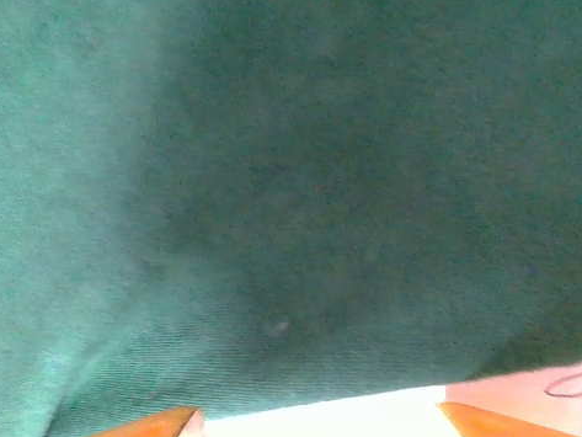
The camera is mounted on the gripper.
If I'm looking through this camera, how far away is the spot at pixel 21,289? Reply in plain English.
The distance between the lens and the spot at pixel 21,289 is 5.2 inches.
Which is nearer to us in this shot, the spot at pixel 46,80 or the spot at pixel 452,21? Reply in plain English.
Comparing how far the spot at pixel 46,80 and the spot at pixel 452,21 are from the camera, the nearer is the spot at pixel 452,21.
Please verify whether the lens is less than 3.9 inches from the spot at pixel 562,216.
yes
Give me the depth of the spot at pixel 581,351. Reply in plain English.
The spot at pixel 581,351 appears at a camera distance of 3.1 inches.
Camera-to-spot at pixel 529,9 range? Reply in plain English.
The camera's distance to the spot at pixel 529,9 comes out to 2.6 inches.
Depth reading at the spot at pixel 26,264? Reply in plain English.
The distance between the lens and the spot at pixel 26,264 is 5.1 inches.
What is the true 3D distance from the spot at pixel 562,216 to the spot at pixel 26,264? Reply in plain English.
The vector from the spot at pixel 562,216 to the spot at pixel 26,264 has a length of 5.0 inches.
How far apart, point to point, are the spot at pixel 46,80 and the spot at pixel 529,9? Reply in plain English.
The spot at pixel 529,9 lies at a distance from the spot at pixel 46,80 of about 3.8 inches.
